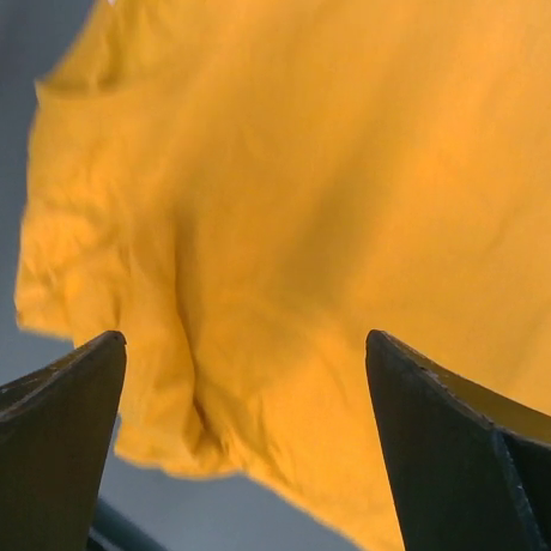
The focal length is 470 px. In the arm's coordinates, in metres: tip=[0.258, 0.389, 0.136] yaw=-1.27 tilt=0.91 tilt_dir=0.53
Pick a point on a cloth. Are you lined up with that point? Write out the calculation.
Cloth: pixel (278, 174)
Going straight down, the gripper lands at: (307, 314)
Error right in the image ≈ -0.017 m
Error up in the image ≈ 0.081 m
Image right, in the arm's axes = (cos(yaw), sin(yaw)) = (cos(-1.27), sin(-1.27)) = (0.296, -0.955)
Image up, in the arm's axes = (-sin(yaw), cos(yaw)) = (0.955, 0.296)
Move = error right × image right + error up × image up = -0.017 × (0.296, -0.955) + 0.081 × (0.955, 0.296) = (0.072, 0.040) m
Target = tip + move = (0.258, 0.389) + (0.072, 0.040) = (0.330, 0.429) m
Distance to move = √(0.072² + 0.040²) = 0.082 m
Lined up (within 0.02 m)? 0.082 ≥ 0.02, so no
